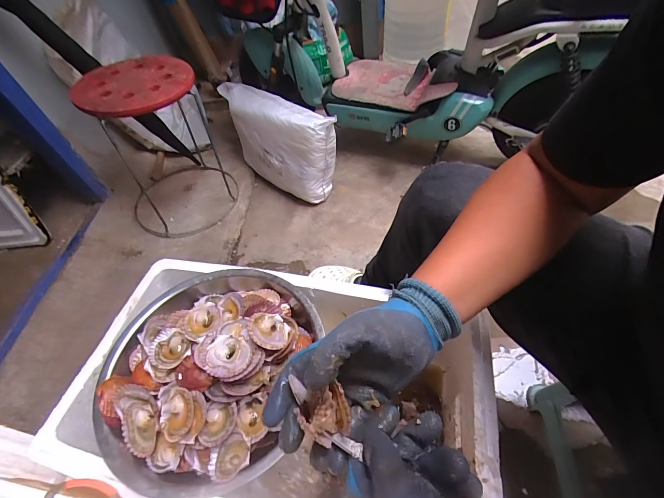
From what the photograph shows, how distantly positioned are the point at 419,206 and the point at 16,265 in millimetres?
1374

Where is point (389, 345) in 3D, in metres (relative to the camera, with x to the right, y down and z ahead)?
(0.050, 0.083, 0.289)

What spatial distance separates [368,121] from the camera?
1203 mm

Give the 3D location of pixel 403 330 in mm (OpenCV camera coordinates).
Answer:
(62, 71, 293)

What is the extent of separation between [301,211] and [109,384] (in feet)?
2.645

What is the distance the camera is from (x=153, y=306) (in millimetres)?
654

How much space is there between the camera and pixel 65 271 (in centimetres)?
104.5

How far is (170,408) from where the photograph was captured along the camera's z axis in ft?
1.691

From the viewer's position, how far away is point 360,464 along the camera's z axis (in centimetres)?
27.1

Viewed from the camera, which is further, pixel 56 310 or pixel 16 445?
pixel 56 310

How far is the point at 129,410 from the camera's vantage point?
53.3 centimetres

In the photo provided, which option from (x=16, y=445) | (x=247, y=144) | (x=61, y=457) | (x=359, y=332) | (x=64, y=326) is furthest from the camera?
(x=247, y=144)

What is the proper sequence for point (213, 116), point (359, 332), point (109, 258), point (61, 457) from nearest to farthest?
point (359, 332) → point (61, 457) → point (109, 258) → point (213, 116)

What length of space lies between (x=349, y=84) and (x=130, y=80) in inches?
27.97

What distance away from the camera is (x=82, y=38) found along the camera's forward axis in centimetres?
121.0

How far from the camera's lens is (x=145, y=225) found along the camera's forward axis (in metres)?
1.206

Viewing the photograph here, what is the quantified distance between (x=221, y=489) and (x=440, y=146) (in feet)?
3.716

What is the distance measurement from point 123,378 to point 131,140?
3.806 feet

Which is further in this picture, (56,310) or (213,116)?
(213,116)

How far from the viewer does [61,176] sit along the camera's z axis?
1.181 meters

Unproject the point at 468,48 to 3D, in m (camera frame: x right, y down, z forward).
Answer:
(0.387, -0.571, 0.956)

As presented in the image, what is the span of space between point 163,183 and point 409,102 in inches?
38.27

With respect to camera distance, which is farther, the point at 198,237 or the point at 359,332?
the point at 198,237
